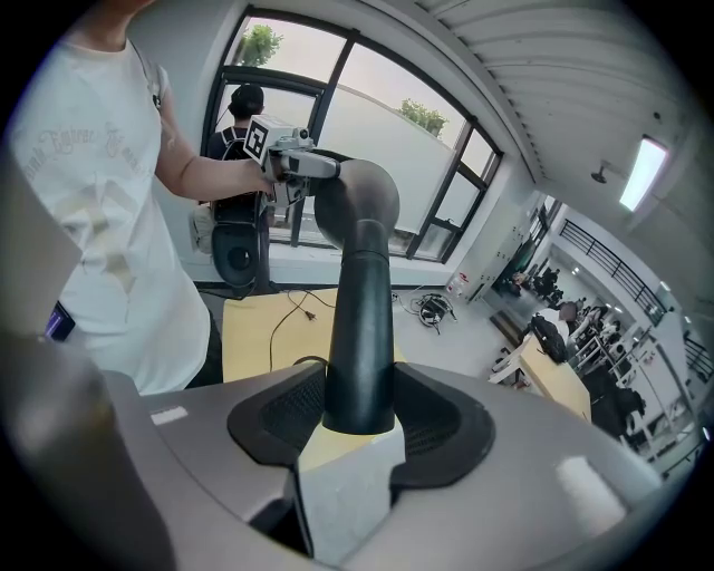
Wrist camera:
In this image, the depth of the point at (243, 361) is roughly 0.427m.
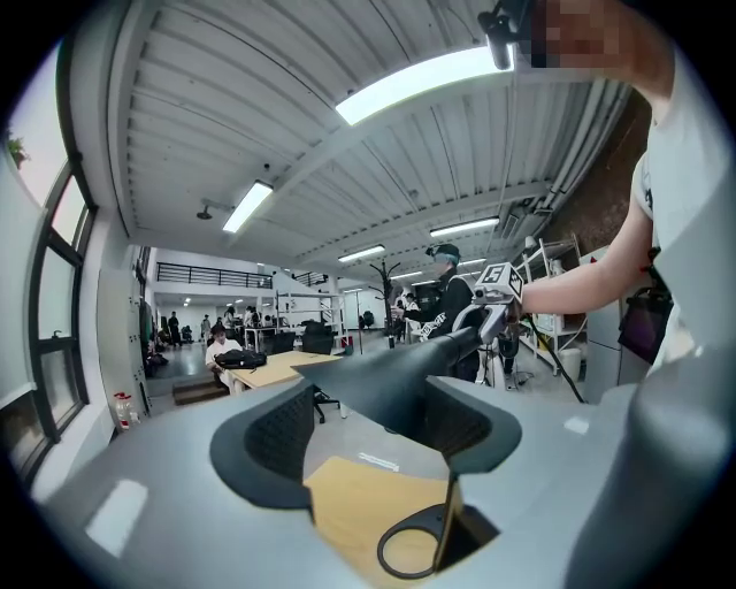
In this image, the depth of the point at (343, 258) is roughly 3.824m.
